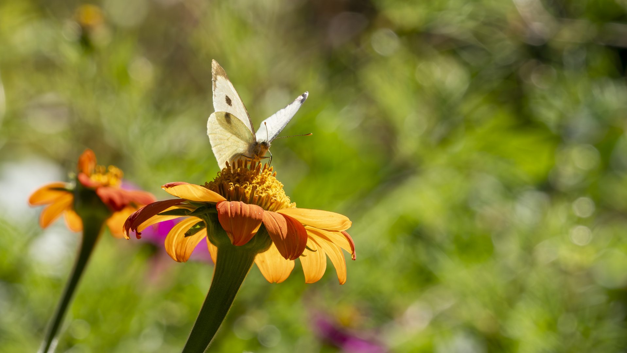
<question>From where the camera is, is the white butterfly the more distant one compared to point (229, 183)? Answer yes or no.</question>
<answer>Yes.</answer>
<question>From this vantage point, how far off is point (89, 217)? No need to be exact.</question>
<answer>About 182 millimeters.</answer>
<question>Quick check: how far is the white butterfly at pixel (239, 123) from point (233, 132)? No need to be exact.</question>
<answer>About 4 millimeters.</answer>
<question>I want to know how far point (229, 183) is from point (244, 142). No need to be exact.</question>
<answer>About 33 millimeters.</answer>
<question>From where this photo was taken, how far away is point (244, 142)? No need to be exact.</question>
<answer>About 202 millimeters.</answer>
